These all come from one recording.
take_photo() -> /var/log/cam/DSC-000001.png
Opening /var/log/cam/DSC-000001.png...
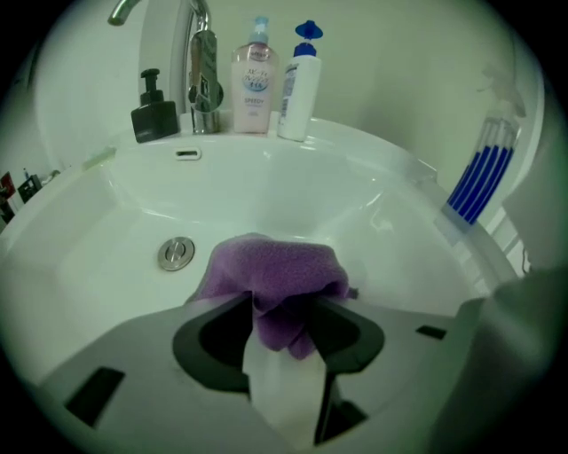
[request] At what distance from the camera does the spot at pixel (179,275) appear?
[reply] 15.7 centimeters
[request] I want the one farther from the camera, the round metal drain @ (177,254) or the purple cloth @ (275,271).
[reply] the round metal drain
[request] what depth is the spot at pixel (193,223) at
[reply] 21.2 centimeters
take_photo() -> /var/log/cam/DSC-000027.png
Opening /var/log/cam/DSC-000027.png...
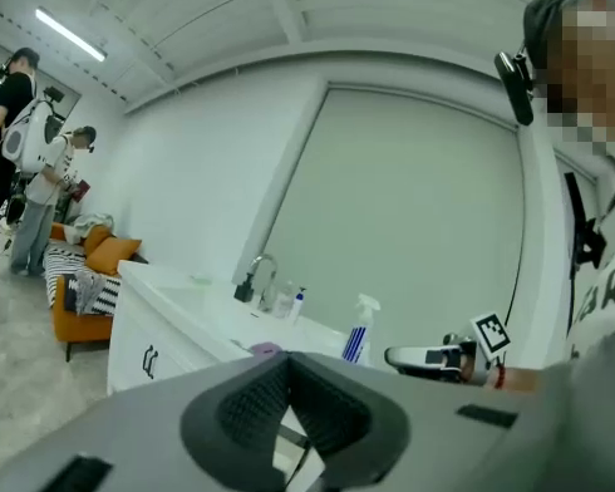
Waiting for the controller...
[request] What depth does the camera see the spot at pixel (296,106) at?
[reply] 119.8 centimeters
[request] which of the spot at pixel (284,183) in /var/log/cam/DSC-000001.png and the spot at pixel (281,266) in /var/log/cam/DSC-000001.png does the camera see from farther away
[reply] the spot at pixel (284,183) in /var/log/cam/DSC-000001.png
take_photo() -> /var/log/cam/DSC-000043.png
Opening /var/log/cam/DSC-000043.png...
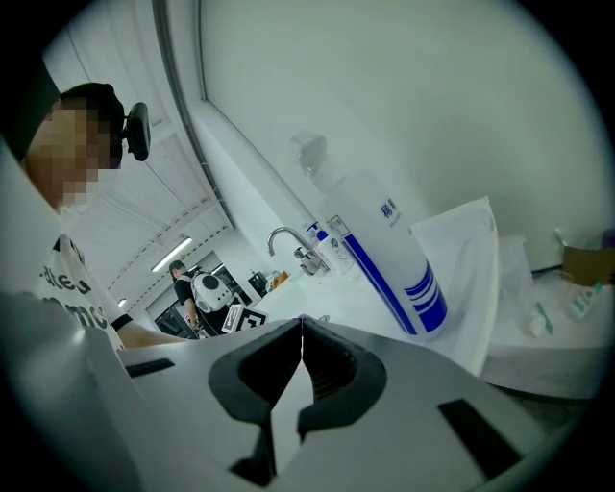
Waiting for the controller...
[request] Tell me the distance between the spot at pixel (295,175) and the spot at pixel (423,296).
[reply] 81.0 centimeters
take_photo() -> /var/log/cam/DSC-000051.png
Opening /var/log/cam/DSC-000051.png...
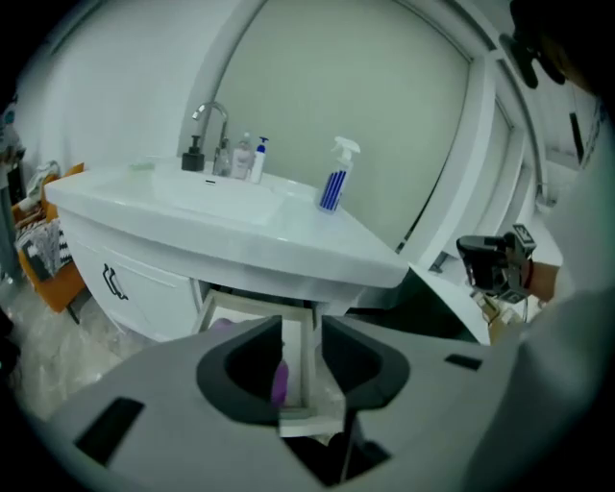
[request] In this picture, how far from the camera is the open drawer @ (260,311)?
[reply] 34.1 centimeters
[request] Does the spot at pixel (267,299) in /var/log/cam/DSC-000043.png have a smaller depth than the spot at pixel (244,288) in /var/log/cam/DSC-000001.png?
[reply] no
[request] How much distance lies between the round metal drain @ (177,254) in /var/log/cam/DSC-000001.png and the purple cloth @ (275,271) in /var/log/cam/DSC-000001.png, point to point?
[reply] 18.0 centimeters
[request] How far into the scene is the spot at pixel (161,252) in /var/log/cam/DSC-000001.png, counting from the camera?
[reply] 16.7 centimeters
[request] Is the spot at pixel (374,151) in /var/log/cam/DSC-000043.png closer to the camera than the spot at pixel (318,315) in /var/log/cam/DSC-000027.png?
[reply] yes
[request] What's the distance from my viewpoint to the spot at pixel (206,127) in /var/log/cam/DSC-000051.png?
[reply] 54.7 centimeters
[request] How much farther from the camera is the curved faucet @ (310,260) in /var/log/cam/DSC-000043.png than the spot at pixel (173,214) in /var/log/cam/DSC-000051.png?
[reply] 39.2 centimeters
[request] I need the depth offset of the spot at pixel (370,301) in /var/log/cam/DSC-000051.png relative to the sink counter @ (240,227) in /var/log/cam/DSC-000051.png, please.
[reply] 89.0 centimeters
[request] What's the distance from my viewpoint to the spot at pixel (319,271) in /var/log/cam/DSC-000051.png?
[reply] 19.8 centimeters
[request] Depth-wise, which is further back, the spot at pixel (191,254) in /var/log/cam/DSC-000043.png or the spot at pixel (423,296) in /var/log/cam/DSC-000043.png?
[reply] the spot at pixel (191,254) in /var/log/cam/DSC-000043.png
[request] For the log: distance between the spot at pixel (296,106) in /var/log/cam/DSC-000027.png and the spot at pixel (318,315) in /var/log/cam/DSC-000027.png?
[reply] 141.6 centimeters
